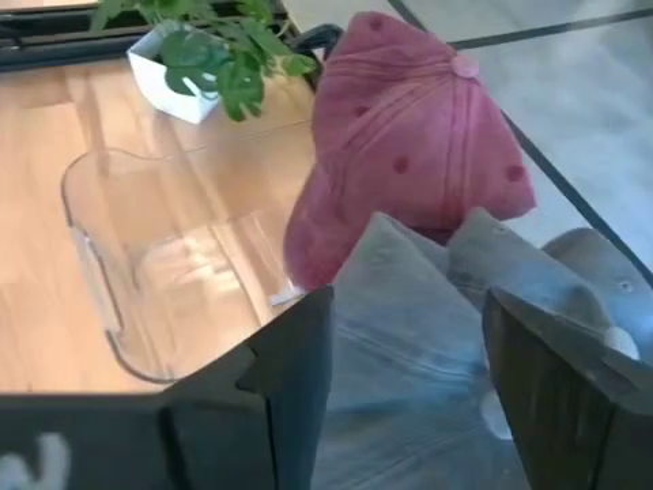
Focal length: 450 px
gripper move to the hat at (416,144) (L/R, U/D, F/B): Right: 0.017 metres, up: 0.018 metres and forward: 0.173 metres
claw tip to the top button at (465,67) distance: 0.208 metres
